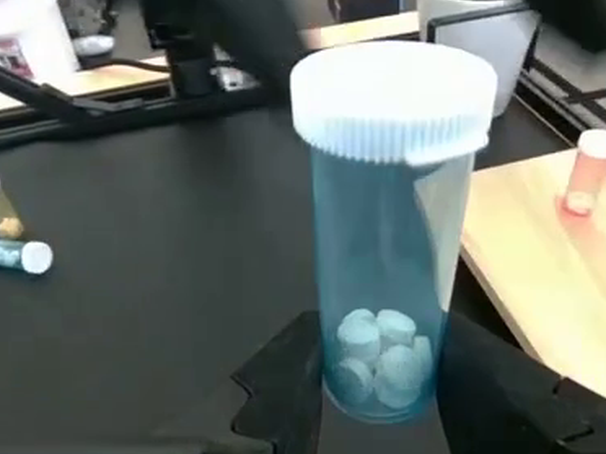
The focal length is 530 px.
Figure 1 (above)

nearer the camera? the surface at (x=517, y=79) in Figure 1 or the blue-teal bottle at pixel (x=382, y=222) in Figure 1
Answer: the blue-teal bottle at pixel (x=382, y=222) in Figure 1
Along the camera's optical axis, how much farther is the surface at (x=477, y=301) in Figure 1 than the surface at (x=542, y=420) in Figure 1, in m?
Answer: 0.336 meters
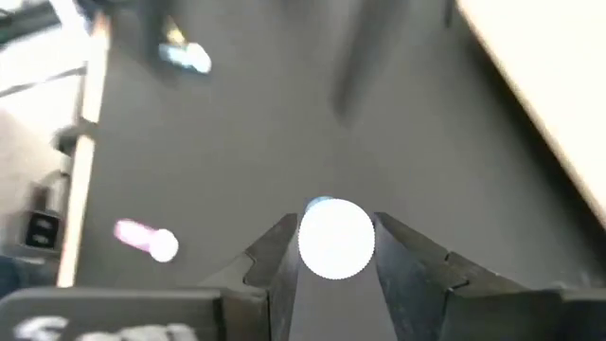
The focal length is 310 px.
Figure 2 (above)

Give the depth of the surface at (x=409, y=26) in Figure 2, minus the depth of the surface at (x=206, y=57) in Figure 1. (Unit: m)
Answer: -0.214 meters
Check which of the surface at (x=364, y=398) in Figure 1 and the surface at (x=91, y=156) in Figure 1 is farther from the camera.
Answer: the surface at (x=91, y=156) in Figure 1
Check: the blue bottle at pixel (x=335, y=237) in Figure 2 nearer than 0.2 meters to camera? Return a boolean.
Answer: true
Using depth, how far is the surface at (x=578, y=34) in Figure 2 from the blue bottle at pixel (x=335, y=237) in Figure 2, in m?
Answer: 0.343 meters
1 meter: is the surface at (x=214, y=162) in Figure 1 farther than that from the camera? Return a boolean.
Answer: false
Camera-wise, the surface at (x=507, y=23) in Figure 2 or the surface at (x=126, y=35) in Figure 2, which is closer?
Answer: the surface at (x=507, y=23) in Figure 2
